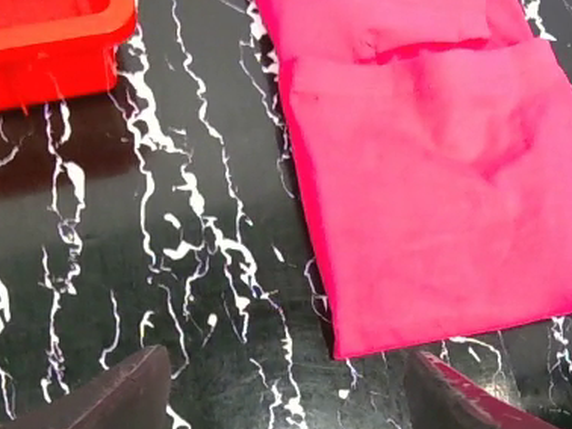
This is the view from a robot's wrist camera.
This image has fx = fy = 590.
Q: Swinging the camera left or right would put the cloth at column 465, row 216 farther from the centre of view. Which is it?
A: left
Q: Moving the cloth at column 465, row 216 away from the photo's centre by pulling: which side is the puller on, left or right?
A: right
